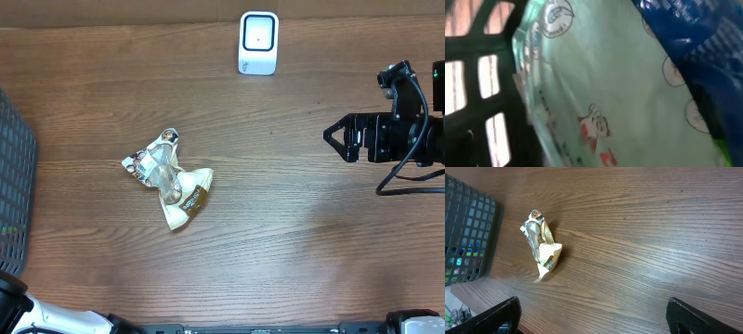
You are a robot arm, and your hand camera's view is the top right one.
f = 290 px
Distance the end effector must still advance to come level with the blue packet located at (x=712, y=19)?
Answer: approx. 27 mm
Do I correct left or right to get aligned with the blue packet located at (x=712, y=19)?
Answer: right
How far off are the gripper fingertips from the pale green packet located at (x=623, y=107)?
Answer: approx. 14 mm
